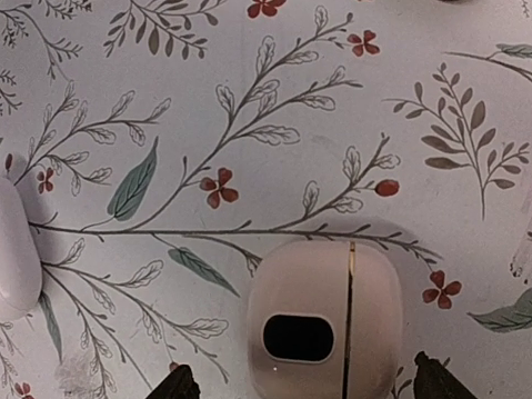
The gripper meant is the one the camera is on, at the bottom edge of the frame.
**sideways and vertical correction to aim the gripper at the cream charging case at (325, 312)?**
Right by 0.005 meters; up by 0.017 meters

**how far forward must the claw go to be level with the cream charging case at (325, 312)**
About 0.011 meters

